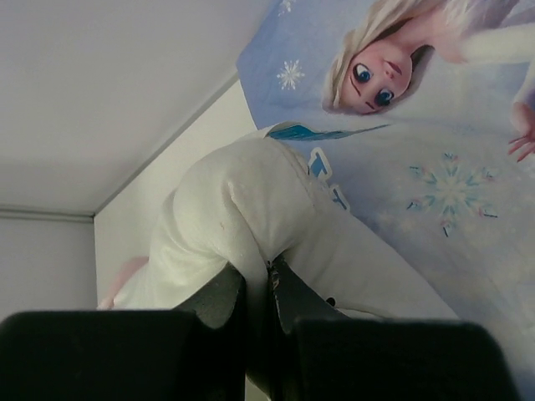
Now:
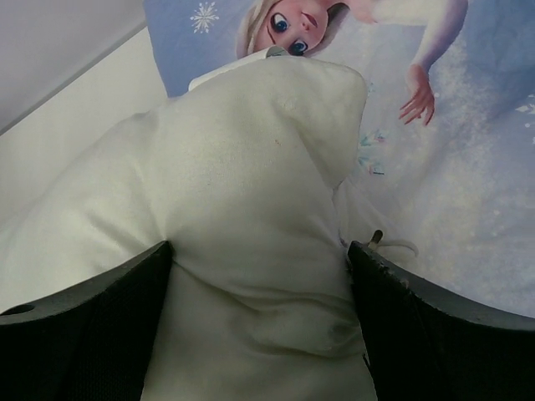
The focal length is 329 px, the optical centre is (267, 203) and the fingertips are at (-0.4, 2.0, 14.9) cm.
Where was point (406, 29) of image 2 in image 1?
[506, 67]
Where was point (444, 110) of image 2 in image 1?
out of view
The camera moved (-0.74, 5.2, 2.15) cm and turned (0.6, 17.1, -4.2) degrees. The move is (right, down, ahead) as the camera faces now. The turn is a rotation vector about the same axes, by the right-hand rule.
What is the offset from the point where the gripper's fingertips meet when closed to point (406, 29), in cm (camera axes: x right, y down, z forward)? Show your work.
In image 1: (506, 67)
Lens distortion: small
Without the rotation = (506, 67) rotated by (-0.6, -17.1, 4.2) degrees = (386, 103)
Parallax in y = 103 - 29 = 74 px
Pixels from centre = 103 - 203 = -100 px
Depth = (focal length · move down - pixels from centre · move ahead) / parallax = (329 · 5.2 - (-100) · 2.15) / 74 = (1710.8 - (-215)) / 74 = 1925.8 / 74 = 26.0 cm
Right of the camera ≈ 11.1 cm
Down from the camera ≈ -14.0 cm
From the fingertips = (right, down, depth) - fingertips = (11.1, -14.0, 26.0) - (-0.4, 2.0, 14.9) = (11.5, -16.0, 11.1) cm
Is that point where the fingertips would close? no
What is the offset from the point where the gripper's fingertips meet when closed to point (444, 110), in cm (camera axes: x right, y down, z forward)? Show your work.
In image 1: out of view, so can't triangulate
Estimated depth ≈ 22.5 cm
Right of the camera ≈ 12.3 cm
Down from the camera ≈ -6.4 cm
From the fingertips = (right, down, depth) - fingertips = (12.3, -6.4, 22.5) - (-0.4, 2.0, 14.9) = (12.7, -8.4, 7.6) cm
Is that point where the fingertips would close? no
